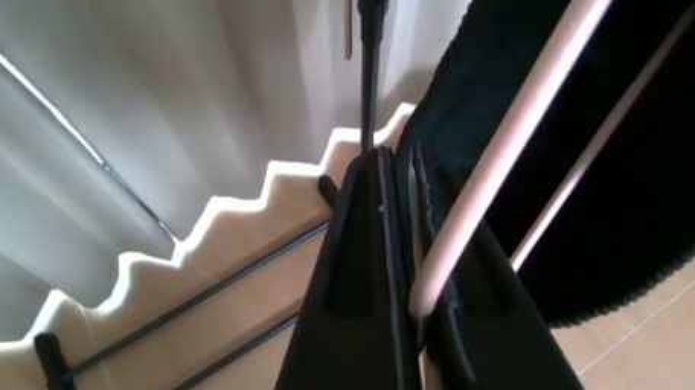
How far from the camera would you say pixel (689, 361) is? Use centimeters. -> approximately 113.4 cm
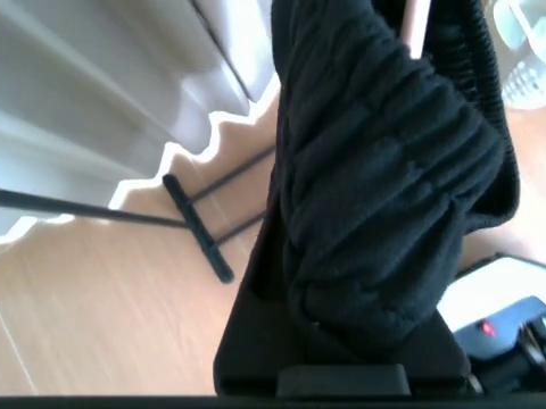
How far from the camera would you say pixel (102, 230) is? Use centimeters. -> approximately 129.3 cm
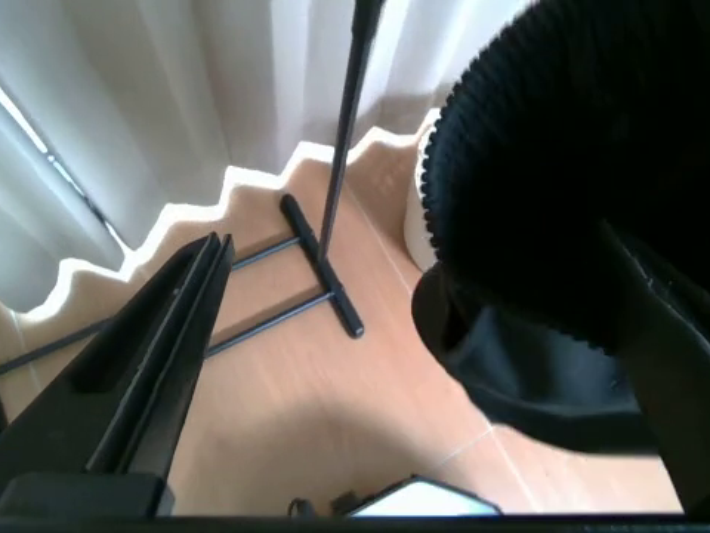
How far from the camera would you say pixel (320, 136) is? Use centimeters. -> approximately 124.0 cm
